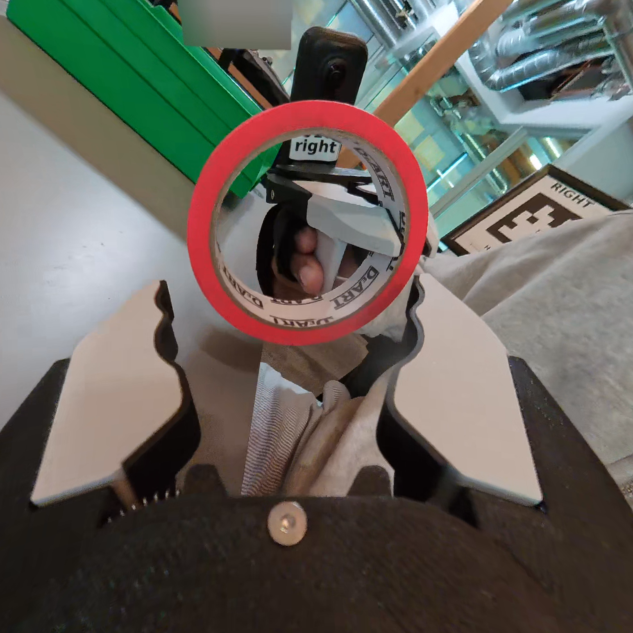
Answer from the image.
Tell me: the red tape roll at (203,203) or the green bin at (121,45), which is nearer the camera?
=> The red tape roll is the nearer one.
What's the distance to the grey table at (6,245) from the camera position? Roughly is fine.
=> I'd estimate 14 cm.
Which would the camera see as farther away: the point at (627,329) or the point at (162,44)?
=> It would be the point at (162,44).
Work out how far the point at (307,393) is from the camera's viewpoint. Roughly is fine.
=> Around 43 cm.
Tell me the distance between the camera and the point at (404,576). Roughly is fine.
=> Maybe 5 cm.
